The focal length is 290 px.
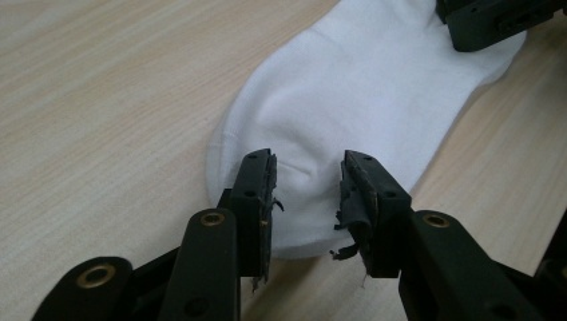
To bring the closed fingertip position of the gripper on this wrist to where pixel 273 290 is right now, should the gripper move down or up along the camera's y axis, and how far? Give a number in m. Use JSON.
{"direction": "down", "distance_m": 0.039}

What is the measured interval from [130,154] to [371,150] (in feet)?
0.312

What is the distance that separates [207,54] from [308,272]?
4.28 inches

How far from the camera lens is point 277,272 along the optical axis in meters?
0.105

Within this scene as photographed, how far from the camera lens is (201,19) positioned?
5.85 inches

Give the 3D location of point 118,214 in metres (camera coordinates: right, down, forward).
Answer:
(-0.060, 0.020, 0.105)

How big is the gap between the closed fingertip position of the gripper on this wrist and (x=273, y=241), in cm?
3.0

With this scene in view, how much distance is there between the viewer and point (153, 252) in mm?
102

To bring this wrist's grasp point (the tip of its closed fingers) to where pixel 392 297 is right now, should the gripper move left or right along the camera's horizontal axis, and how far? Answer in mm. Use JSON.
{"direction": "right", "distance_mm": 31}

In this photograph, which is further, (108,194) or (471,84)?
(471,84)

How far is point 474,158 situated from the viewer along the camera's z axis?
138 millimetres

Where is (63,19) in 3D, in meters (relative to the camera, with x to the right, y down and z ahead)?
(-0.104, -0.067, 0.136)

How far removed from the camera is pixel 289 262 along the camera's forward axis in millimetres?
101

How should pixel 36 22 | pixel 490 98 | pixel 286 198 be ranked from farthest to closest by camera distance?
pixel 490 98, pixel 36 22, pixel 286 198

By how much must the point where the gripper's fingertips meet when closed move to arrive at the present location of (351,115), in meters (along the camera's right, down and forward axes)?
(0.018, -0.026, 0.006)

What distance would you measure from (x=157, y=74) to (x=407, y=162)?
115 mm

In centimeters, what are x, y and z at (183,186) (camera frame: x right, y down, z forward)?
(-3.9, 1.0, 11.3)

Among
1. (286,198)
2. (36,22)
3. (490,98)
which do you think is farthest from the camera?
(490,98)

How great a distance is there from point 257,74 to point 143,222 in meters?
0.071

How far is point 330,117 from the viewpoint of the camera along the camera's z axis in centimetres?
11.5

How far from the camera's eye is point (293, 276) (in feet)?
0.346

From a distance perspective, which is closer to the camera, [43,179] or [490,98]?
[43,179]

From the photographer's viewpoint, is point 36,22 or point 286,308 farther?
point 36,22

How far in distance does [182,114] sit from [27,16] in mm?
89

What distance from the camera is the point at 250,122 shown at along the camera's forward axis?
0.349 ft

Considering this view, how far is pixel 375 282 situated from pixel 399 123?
0.065 m

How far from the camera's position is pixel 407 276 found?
0.067 metres
